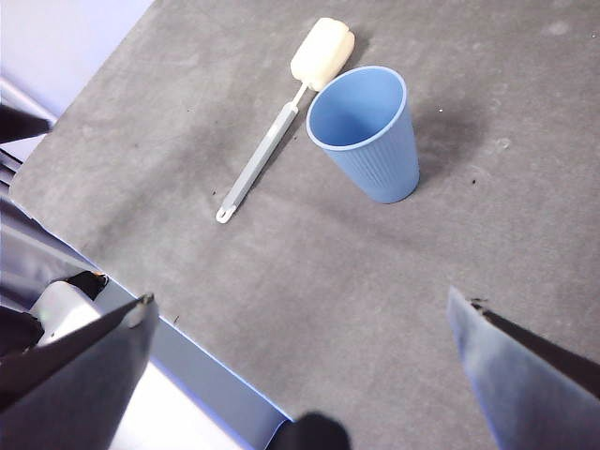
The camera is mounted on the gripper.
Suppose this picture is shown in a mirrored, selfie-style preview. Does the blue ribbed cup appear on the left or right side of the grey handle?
Left.
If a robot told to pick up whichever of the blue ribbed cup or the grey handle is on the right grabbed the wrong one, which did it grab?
The grey handle.
